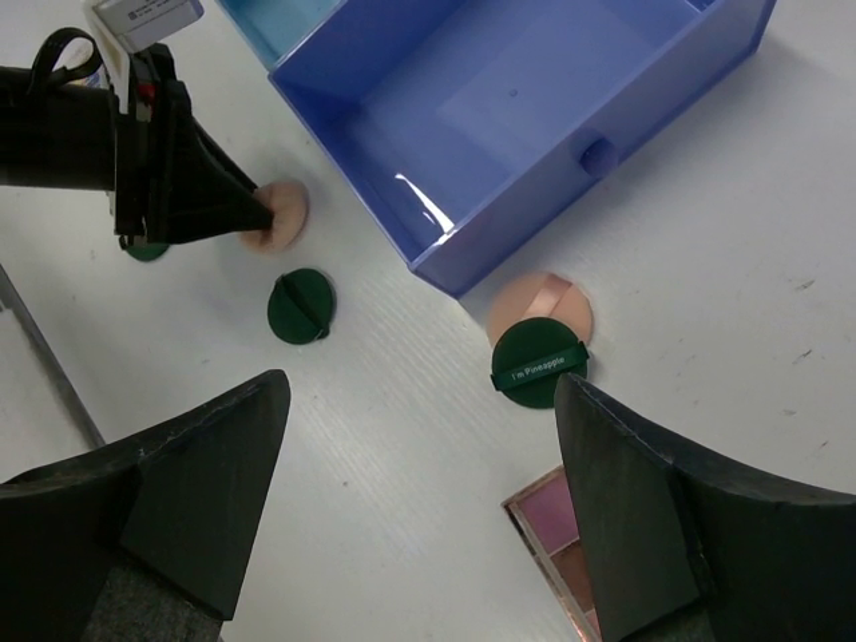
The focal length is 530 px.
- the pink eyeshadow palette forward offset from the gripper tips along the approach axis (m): 0.020
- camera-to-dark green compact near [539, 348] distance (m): 0.285
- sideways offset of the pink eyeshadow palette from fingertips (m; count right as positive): 0.061
